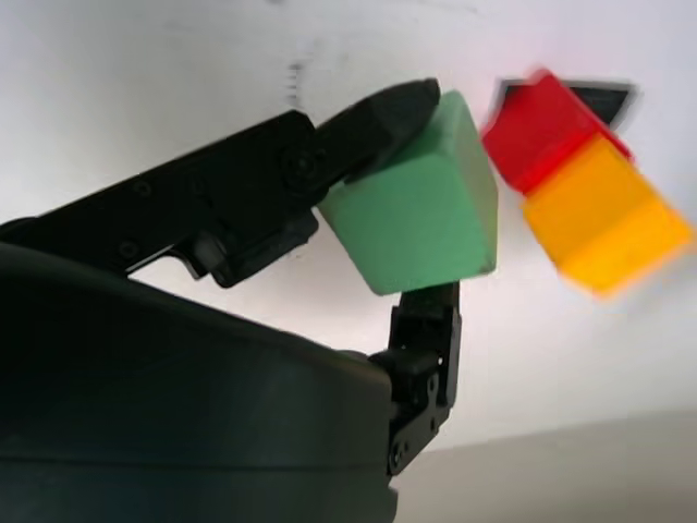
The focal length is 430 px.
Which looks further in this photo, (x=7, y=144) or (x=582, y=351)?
(x=582, y=351)

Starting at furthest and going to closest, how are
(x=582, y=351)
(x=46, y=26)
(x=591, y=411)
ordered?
(x=591, y=411) → (x=582, y=351) → (x=46, y=26)

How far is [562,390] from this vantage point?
62.3cm

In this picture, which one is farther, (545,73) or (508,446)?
(508,446)

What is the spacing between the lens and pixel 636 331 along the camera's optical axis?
0.50 meters

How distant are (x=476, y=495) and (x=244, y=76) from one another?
86.4 centimetres

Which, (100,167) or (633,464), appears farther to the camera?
(633,464)

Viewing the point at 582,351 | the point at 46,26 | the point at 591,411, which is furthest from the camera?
the point at 591,411

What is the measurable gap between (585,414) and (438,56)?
0.75 metres

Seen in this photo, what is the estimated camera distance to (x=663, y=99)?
240 mm

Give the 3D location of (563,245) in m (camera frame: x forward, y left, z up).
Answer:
(0.187, -0.090, 0.008)

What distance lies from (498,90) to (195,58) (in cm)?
14.5

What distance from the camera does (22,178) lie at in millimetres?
217

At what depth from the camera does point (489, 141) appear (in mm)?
226

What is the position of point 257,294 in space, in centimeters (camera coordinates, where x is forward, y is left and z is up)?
(32.9, 7.7, -2.4)

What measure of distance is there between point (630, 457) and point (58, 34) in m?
1.11

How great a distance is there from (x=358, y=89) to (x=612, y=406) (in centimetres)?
77.0

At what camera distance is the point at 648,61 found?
8.61 inches

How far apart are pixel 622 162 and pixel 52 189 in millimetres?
277

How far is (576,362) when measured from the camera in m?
0.55

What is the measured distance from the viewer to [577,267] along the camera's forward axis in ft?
0.60

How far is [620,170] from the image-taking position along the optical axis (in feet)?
0.58

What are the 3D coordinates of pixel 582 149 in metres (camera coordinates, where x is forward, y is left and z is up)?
(0.190, -0.100, 0.051)
